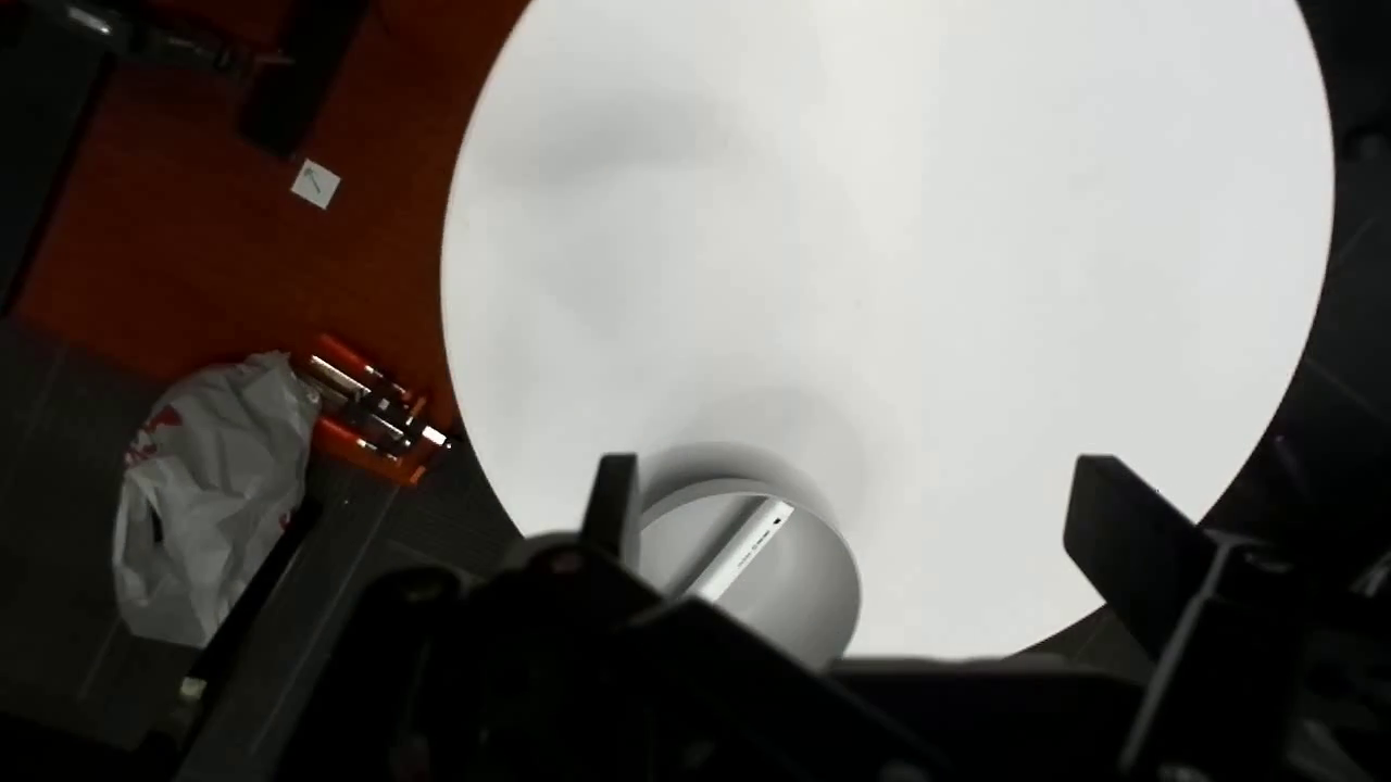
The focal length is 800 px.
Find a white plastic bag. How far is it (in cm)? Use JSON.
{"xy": [217, 499], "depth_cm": 98.2}
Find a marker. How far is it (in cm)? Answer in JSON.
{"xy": [744, 550], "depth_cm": 50.9}
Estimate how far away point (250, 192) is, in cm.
112.0
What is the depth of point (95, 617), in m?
1.35
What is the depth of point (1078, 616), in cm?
65.0
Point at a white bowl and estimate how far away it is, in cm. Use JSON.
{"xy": [815, 591], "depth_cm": 54.7}
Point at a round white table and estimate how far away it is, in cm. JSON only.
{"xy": [1031, 273], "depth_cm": 53.8}
